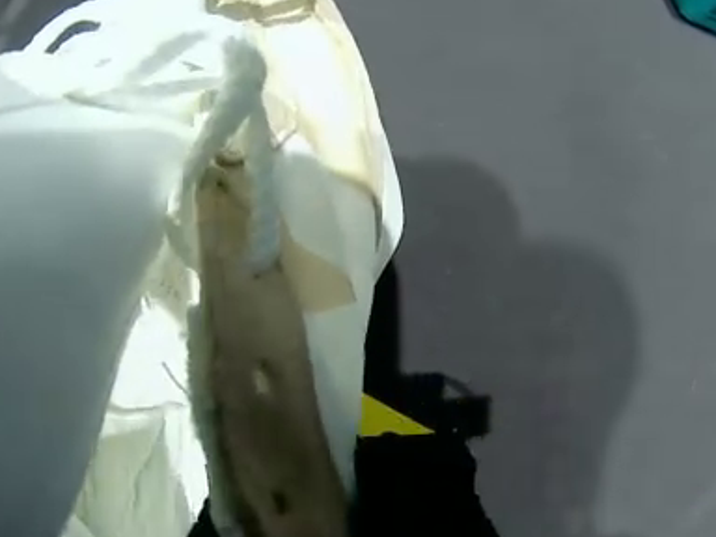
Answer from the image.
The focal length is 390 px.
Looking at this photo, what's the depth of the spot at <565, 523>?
14.5 centimeters

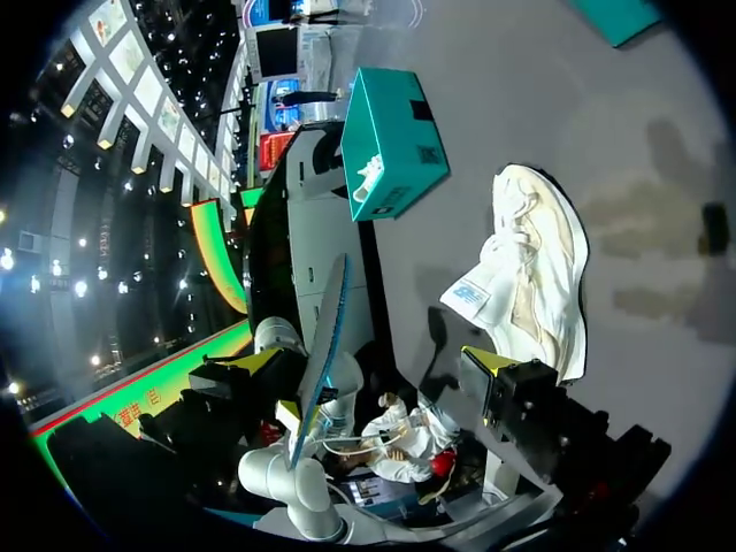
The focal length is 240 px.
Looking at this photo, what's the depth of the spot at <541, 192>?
21.0 centimeters

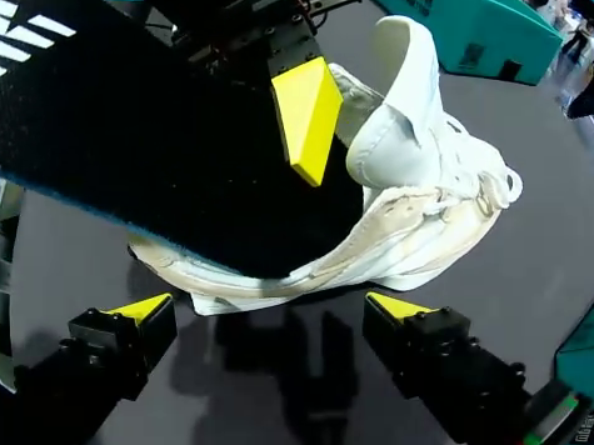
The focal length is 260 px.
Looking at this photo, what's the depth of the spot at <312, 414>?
15.7 centimeters

